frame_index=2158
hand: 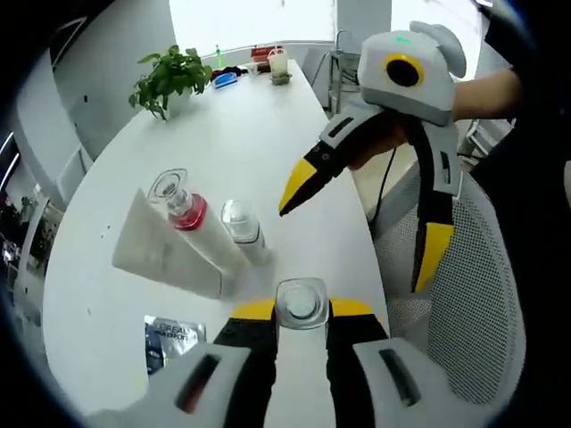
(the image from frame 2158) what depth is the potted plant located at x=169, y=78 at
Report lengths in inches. 18.7 inches.
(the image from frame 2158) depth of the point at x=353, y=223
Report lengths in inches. 11.8 inches.
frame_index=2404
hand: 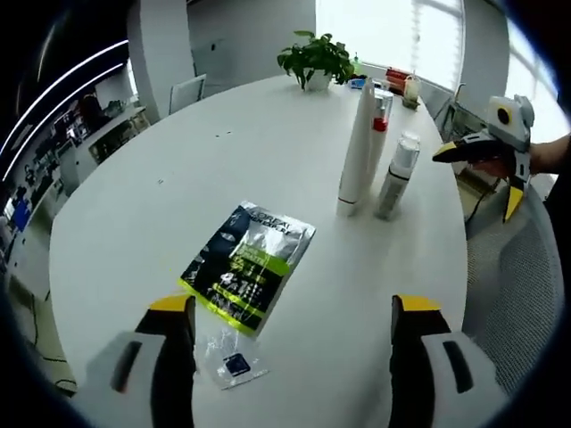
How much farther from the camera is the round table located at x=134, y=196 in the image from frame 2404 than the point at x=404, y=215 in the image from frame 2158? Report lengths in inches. 2.8 inches.
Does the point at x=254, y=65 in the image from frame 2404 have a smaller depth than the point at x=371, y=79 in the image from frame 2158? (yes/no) No.
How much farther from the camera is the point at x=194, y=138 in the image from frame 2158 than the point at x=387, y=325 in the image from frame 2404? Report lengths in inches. 13.1 inches.
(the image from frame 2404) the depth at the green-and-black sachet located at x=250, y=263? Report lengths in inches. 8.7 inches.
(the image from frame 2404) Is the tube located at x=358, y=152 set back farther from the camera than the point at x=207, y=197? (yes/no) No.
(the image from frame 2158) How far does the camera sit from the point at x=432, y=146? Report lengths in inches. 4.1 inches.
